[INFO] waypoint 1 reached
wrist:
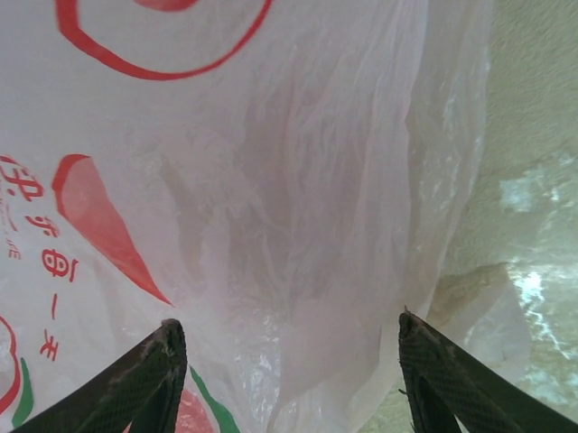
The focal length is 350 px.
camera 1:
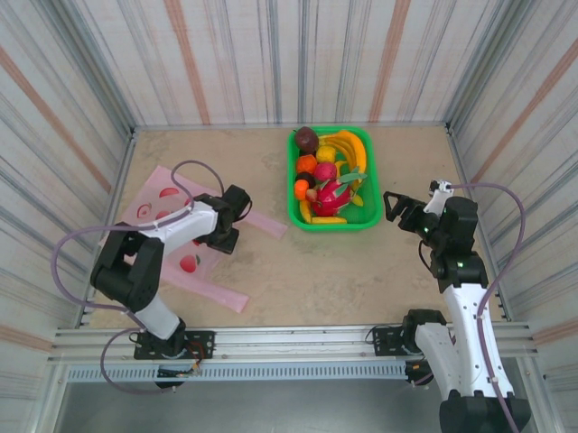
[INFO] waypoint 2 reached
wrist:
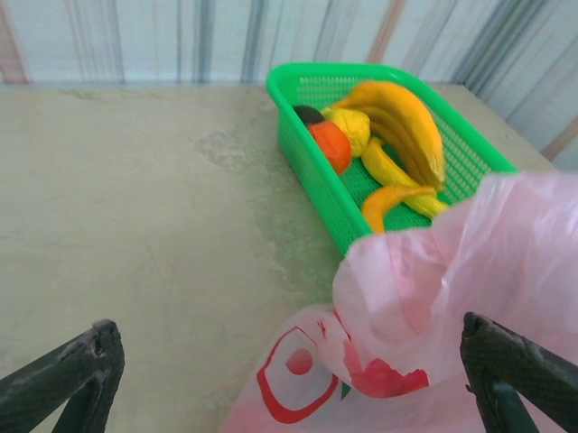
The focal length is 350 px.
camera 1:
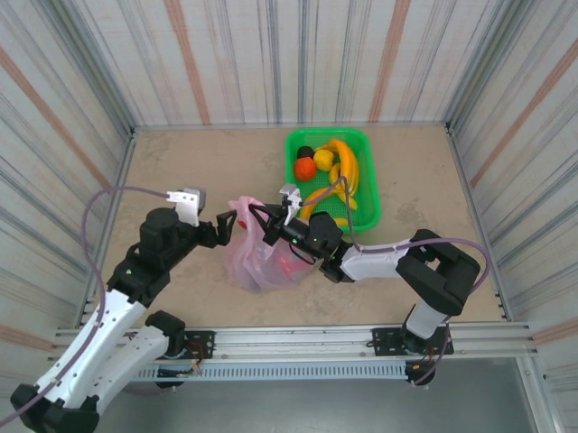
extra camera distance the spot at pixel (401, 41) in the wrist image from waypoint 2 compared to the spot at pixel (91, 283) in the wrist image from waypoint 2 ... 38.4 centimetres
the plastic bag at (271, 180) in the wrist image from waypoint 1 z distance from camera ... 10.8 centimetres
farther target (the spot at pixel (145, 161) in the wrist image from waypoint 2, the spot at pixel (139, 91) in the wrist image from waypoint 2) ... the spot at pixel (139, 91) in the wrist image from waypoint 2
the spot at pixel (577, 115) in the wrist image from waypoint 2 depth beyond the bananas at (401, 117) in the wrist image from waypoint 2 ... 20.9 centimetres
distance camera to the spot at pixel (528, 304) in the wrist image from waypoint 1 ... 9.6 centimetres
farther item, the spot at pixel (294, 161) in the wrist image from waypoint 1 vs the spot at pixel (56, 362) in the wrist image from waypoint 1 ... the spot at pixel (56, 362) in the wrist image from waypoint 1
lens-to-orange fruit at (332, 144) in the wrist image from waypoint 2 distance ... 43.1 centimetres
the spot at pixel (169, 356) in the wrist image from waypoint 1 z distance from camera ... 8.3 centimetres
